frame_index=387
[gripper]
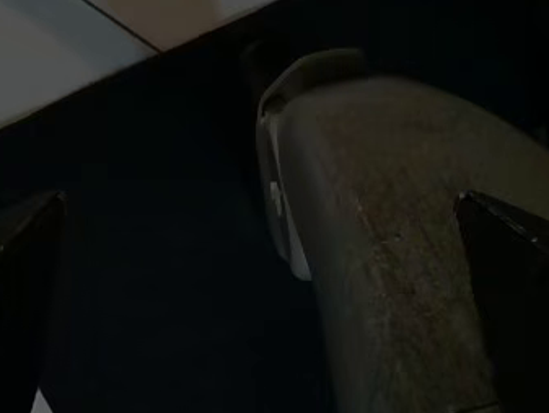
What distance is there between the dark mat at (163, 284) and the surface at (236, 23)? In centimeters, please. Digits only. 25.6
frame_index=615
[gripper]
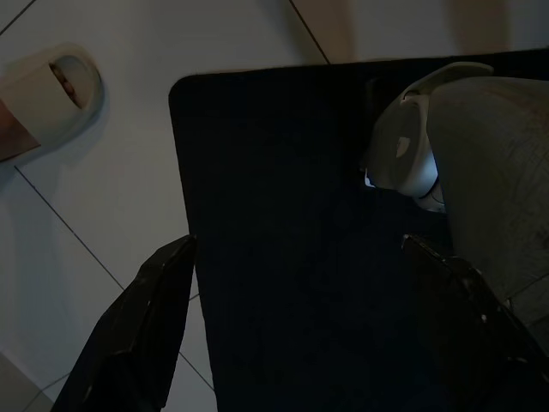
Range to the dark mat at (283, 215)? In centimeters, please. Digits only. 58.7
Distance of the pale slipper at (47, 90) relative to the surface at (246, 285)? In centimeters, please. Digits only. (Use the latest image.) 43.1
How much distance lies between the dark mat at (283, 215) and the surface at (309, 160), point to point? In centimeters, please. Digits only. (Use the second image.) 10.3
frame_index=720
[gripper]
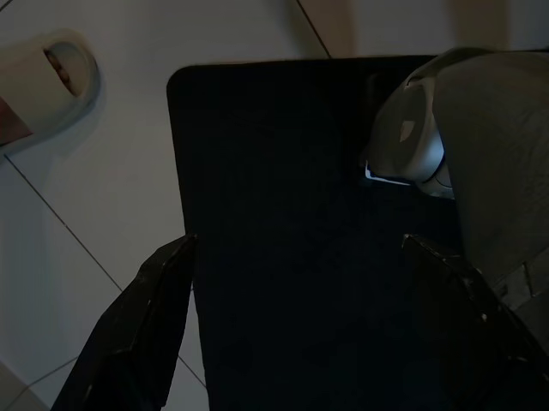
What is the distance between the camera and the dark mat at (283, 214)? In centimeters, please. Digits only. 58.4
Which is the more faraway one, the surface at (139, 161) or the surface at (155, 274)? surface at (139, 161)
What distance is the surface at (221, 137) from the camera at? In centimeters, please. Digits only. 54.0
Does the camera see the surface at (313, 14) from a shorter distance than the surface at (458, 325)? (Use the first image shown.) nope
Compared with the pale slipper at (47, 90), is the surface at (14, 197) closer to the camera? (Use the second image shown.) nope
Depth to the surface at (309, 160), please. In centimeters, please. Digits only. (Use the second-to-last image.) 56.0
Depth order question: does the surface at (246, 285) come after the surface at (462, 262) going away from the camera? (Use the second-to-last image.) yep
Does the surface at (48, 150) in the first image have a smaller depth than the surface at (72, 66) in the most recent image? nope
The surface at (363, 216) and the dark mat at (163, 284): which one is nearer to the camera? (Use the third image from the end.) surface at (363, 216)
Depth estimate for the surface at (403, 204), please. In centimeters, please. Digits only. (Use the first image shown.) 14.8
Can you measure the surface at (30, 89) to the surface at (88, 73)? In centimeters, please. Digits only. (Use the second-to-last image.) 7.8
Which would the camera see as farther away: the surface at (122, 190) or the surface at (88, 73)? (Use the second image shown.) surface at (122, 190)
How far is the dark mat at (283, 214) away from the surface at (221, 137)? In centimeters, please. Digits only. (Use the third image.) 16.4
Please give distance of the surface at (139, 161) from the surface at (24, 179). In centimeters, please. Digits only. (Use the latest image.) 18.8
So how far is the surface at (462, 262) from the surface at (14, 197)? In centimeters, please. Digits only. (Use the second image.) 66.8
